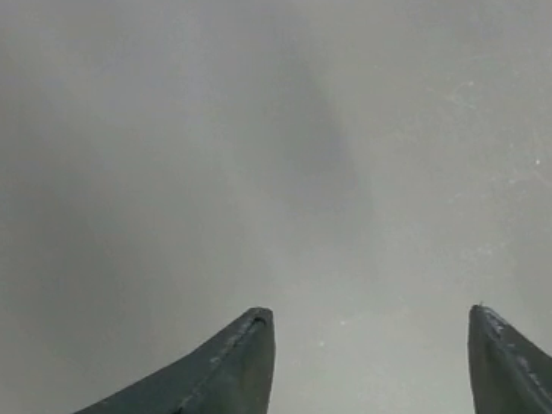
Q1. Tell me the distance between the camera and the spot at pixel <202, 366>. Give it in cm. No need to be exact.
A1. 10 centimeters.

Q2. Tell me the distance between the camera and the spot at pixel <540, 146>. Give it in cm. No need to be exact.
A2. 23 centimeters.

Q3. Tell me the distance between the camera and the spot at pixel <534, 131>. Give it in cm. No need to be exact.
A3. 23 centimeters.

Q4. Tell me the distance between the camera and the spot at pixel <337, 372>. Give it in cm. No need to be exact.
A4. 24 centimeters.

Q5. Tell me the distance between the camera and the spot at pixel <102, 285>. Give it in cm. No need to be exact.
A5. 23 centimeters.

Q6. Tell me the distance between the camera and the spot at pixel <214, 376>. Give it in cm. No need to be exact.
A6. 10 centimeters.

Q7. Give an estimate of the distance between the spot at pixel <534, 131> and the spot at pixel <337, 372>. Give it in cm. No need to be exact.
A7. 13 centimeters.

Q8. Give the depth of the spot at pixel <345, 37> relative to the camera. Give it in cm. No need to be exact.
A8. 22 centimeters.

